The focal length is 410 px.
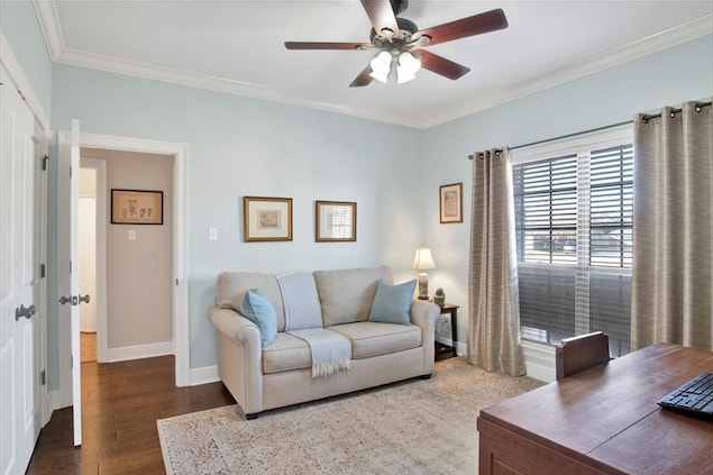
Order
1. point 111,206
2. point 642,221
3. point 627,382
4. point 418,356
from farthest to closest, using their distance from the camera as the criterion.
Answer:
point 111,206
point 418,356
point 642,221
point 627,382

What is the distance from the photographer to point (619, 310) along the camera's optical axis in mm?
3166

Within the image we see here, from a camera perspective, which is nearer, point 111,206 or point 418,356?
point 418,356

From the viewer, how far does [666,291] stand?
8.86 feet

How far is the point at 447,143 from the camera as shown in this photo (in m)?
4.62

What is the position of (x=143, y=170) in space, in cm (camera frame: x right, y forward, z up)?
(-232, 449, 73)

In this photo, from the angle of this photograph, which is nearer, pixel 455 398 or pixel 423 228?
pixel 455 398

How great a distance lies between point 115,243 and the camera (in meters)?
4.36

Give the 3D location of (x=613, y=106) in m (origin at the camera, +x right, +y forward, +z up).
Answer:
(1.96, 3.14, 1.00)

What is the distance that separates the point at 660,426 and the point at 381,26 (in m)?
2.06

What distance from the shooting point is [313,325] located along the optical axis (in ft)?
11.9

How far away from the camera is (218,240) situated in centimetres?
370

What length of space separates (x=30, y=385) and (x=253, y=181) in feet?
7.28

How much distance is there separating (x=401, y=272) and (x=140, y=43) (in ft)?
10.8

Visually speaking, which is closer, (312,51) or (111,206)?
(312,51)

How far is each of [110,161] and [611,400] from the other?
4.70 meters

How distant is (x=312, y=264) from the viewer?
4.20 metres

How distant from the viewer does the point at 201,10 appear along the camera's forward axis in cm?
253

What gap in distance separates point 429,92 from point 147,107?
2.50m

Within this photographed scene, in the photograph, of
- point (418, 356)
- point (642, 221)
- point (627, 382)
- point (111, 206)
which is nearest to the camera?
point (627, 382)

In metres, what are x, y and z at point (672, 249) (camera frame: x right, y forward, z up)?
(2.08, 2.71, -0.08)

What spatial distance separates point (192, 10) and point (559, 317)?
3.63 m

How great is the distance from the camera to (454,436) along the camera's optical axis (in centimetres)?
263
